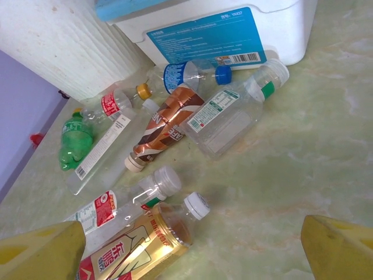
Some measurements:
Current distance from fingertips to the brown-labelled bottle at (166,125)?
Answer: 25.9cm.
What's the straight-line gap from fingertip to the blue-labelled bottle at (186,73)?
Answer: 32.5cm.
